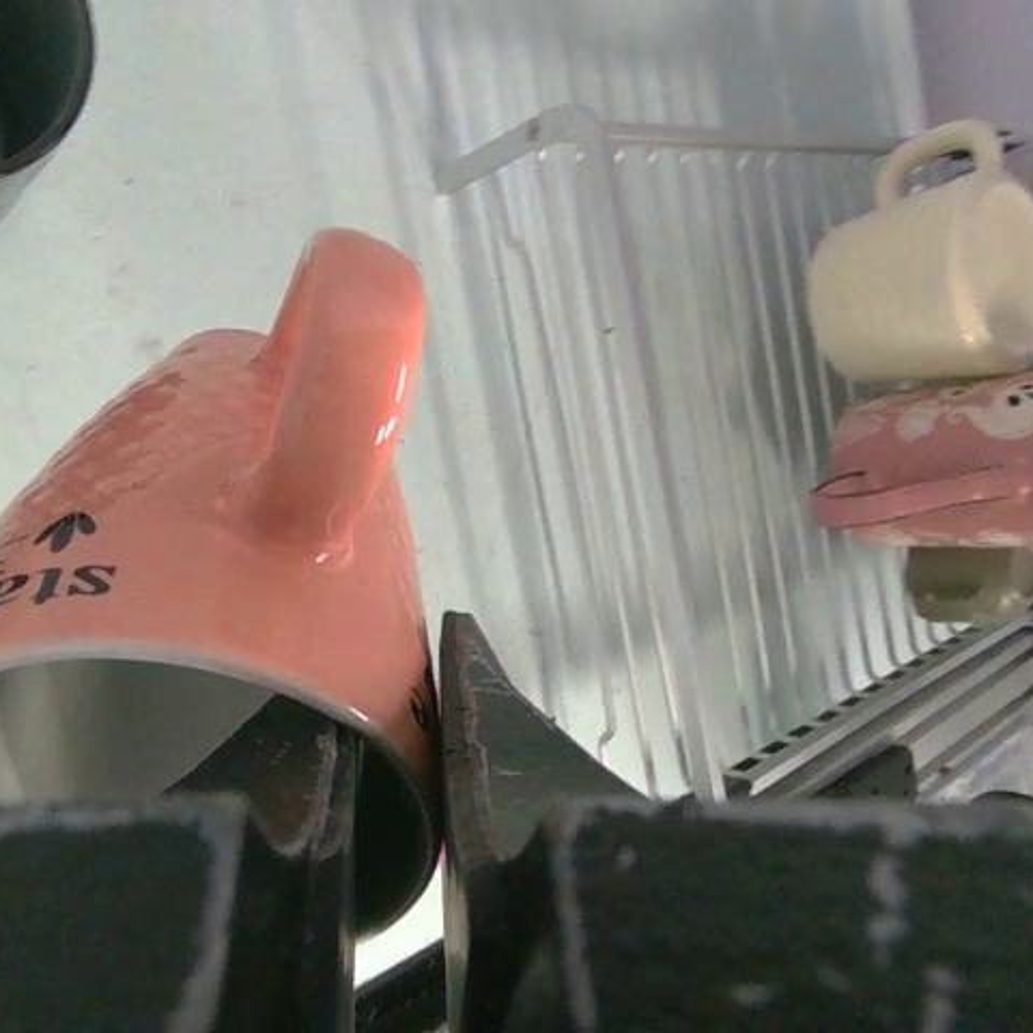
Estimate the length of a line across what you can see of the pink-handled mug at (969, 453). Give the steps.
Actual span: about 7.9 cm
Opposite edges: (958, 386), (984, 545)
Span in pixels = sqrt((984 - 958)^2 + (545 - 386)^2) = 161 px
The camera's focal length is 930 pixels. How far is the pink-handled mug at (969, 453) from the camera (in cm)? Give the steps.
Depth = focal length * actual span / span in pixels = 930 * 7.9 / 161 = 45.6 cm
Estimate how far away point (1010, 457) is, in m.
0.430
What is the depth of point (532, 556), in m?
0.439
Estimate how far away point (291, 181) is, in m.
0.372
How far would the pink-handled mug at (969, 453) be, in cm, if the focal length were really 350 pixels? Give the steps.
Depth = focal length * actual span / span in pixels = 350 * 7.9 / 161 = 17.2 cm
